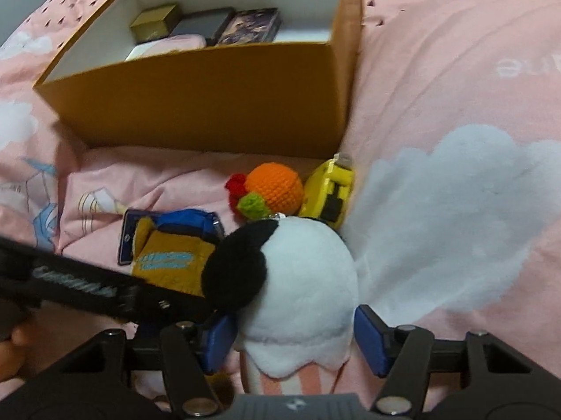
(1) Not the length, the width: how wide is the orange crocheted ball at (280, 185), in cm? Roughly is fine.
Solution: 4 cm.
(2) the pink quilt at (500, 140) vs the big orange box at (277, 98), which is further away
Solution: The big orange box.
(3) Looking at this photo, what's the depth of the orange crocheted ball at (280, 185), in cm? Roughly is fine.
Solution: 23 cm.
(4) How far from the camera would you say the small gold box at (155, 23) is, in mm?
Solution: 328 mm.
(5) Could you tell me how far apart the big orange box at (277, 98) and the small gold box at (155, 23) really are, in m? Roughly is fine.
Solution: 0.27 m.
